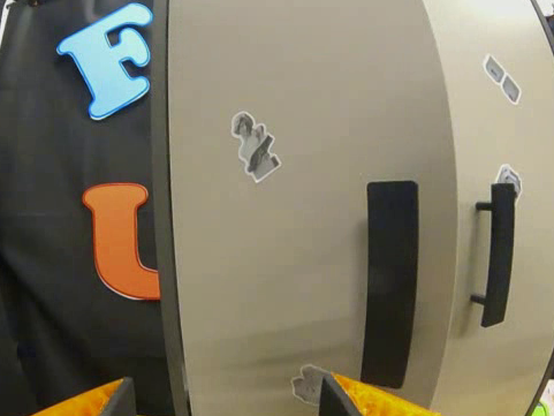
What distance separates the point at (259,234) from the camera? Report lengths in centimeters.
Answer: The distance from the camera to the point at (259,234) is 30.8 cm.
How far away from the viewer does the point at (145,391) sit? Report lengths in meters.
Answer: The camera sees the point at (145,391) at a depth of 0.813 m.
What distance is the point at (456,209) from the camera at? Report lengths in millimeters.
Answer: The depth of the point at (456,209) is 231 mm.
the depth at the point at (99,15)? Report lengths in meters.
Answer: The distance between the lens and the point at (99,15) is 0.813 m.
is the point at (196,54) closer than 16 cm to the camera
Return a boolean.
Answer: false
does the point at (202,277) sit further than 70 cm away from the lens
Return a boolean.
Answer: false
